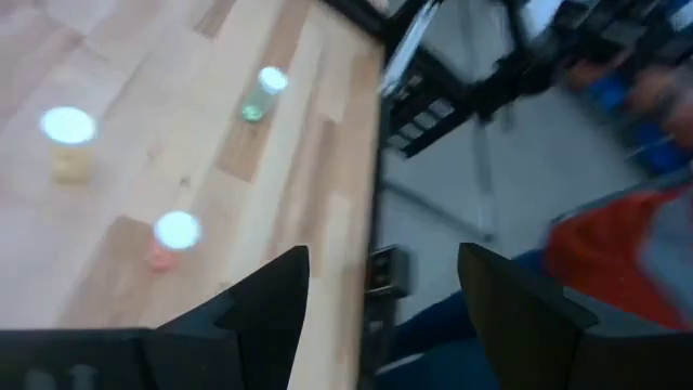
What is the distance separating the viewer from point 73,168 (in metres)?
0.258

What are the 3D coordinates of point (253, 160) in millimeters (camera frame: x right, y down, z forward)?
(-99, -39, 363)

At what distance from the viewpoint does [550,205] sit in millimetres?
2820

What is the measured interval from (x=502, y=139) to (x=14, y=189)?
2.969 metres

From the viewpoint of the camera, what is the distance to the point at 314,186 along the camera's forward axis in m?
0.399

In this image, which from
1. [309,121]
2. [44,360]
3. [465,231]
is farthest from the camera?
[465,231]

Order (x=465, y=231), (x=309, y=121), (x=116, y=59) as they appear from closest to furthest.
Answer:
(x=116, y=59)
(x=309, y=121)
(x=465, y=231)

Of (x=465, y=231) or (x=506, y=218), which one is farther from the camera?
(x=506, y=218)

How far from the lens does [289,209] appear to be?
1.201 ft

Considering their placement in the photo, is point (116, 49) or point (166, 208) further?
point (116, 49)

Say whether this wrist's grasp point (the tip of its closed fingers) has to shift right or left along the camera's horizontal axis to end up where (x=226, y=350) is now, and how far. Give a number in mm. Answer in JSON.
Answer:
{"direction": "left", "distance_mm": 29}

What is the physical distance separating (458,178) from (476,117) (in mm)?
1476

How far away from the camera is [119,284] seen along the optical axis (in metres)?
0.252

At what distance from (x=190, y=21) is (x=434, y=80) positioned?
43.6cm

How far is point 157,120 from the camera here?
1.043 ft

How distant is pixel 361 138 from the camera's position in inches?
18.97

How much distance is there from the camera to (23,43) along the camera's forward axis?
10.87 inches

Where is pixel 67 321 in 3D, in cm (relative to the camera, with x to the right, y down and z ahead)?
(-18.5, 8.0, 22.7)

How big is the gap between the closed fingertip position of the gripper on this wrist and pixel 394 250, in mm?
252

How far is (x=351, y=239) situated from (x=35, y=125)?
29.4cm

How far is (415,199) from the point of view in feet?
5.934

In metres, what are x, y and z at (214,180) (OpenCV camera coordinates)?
(-0.127, -0.017, 0.328)

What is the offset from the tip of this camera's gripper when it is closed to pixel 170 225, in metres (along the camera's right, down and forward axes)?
(-0.128, -0.001, 0.119)

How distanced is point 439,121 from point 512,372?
698 millimetres

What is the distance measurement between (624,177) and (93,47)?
18.380 ft

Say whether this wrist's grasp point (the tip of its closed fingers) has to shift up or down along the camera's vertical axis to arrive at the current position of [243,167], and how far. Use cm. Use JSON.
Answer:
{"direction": "up", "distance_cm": 5.1}

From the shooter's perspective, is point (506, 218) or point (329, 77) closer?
point (329, 77)
